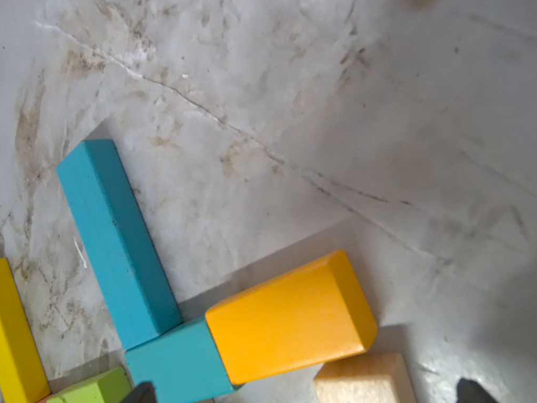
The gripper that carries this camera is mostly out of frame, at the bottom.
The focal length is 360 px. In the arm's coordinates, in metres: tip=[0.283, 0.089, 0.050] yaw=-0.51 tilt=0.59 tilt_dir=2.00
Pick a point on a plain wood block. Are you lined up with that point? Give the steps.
Plain wood block: at (363, 386)
Where the gripper would land: (343, 359)
Offset right in the image ≈ 0.007 m
Offset up in the image ≈ -0.008 m
Image right, in the arm's axes = (cos(yaw), sin(yaw)) = (cos(-0.51), sin(-0.51)) = (0.873, -0.488)
Image up, in the arm's axes = (-sin(yaw), cos(yaw)) = (0.488, 0.873)
Move = offset right · image right + offset up · image up = 0.007 · (0.873, -0.488) + (-0.008) · (0.488, 0.873) = (0.002, -0.010) m
Goal = tip + move = (0.283, 0.089) + (0.002, -0.010) = (0.285, 0.079) m
Length of the move = √(0.002² + (-0.010)²) = 0.010 m
Lined up (within 0.02 m)? 0.010 < 0.02, so yes
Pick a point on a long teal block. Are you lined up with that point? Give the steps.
Long teal block: at (141, 304)
Where the gripper would land: (343, 359)
Offset right in the image ≈ -0.096 m
Offset up in the image ≈ -0.001 m
Image right, in the arm's axes = (cos(yaw), sin(yaw)) = (cos(-0.51), sin(-0.51)) = (0.873, -0.488)
Image up, in the arm's axes = (-sin(yaw), cos(yaw)) = (0.488, 0.873)
Move = offset right · image right + offset up · image up = -0.096 · (0.873, -0.488) + (-0.001) · (0.488, 0.873) = (-0.084, 0.046) m
Goal = tip + move = (0.283, 0.089) + (-0.084, 0.046) = (0.199, 0.135) m
Length of the move = √((-0.084)² + 0.046²) = 0.096 m
Lined up (within 0.02 m)? 0.096 ≥ 0.02, so no
